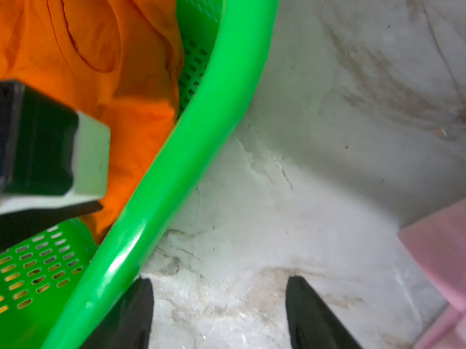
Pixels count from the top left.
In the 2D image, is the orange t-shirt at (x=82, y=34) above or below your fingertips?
above
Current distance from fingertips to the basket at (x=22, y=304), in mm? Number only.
149
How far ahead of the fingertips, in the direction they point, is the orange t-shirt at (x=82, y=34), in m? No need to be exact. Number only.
0.12
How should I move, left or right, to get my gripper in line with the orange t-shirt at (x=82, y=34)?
left
